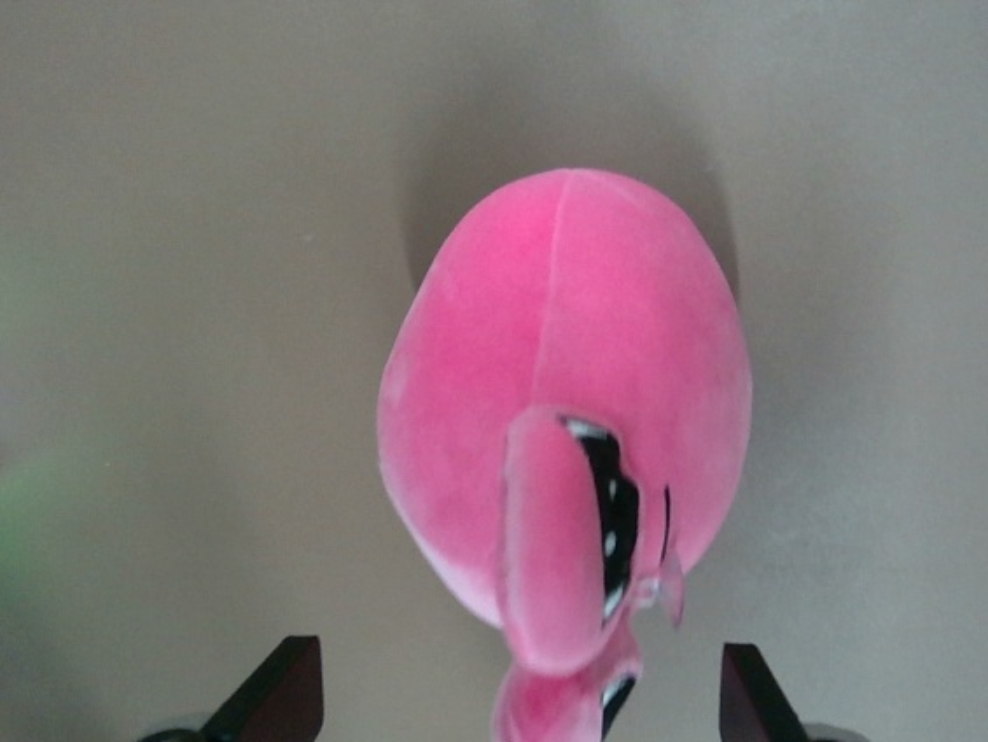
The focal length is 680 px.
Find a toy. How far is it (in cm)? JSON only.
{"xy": [597, 445], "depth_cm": 17.6}
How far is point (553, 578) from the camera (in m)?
0.159
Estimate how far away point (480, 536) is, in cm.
20.8
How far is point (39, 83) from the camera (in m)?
0.334
